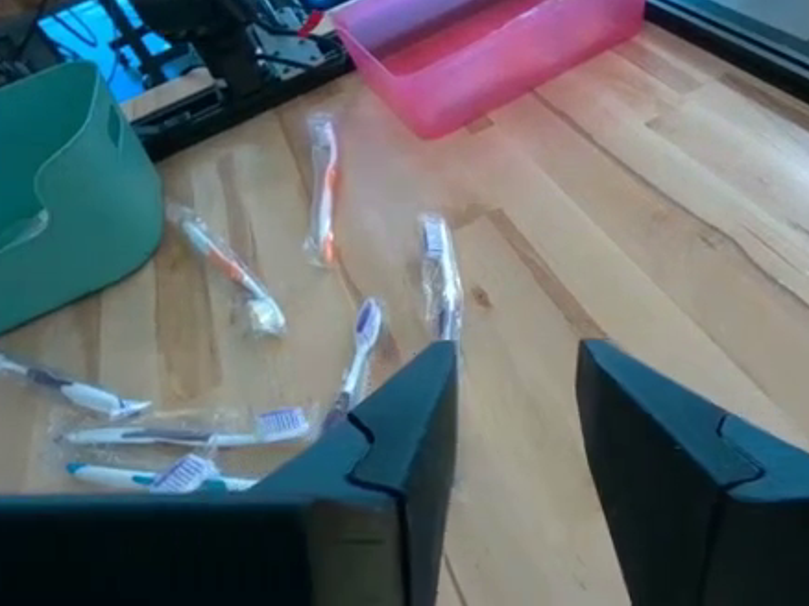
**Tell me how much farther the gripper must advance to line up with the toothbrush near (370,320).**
25.2 centimeters

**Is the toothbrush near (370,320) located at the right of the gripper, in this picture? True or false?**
False

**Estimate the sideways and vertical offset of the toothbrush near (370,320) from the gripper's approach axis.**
7.5 centimeters left; 11.1 centimeters down

